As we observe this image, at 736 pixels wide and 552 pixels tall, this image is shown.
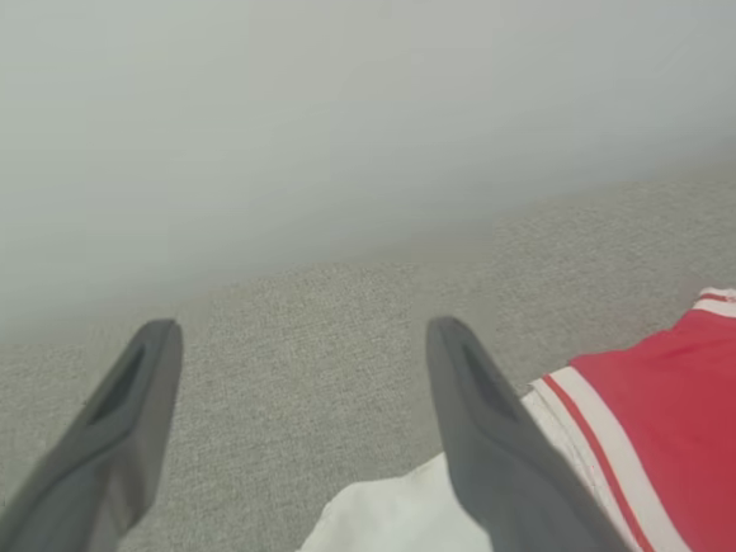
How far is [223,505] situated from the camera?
0.236 meters

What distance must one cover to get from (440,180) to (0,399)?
0.355m

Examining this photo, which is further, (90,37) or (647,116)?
(647,116)

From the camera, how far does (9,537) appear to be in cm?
6.2

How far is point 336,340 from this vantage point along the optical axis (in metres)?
0.304

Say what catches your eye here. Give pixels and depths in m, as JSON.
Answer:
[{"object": "pale wall", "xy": [26, 48], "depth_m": 0.390}]

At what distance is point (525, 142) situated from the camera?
1.680 feet

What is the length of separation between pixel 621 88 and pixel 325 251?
26.7cm

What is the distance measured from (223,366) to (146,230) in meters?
0.232

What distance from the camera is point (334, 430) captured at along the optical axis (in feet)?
0.847

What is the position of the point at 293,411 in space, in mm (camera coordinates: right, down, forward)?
(-33, 60, 269)

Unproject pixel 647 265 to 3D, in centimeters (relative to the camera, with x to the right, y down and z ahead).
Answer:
(14.0, -0.5, 32.2)

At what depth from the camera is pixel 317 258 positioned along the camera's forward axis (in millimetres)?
536

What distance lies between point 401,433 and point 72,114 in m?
0.329

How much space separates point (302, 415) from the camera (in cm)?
26.7

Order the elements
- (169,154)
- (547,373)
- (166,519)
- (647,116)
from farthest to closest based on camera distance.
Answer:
1. (647,116)
2. (169,154)
3. (547,373)
4. (166,519)

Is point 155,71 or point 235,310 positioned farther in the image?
point 155,71

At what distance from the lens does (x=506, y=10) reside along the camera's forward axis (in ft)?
1.457
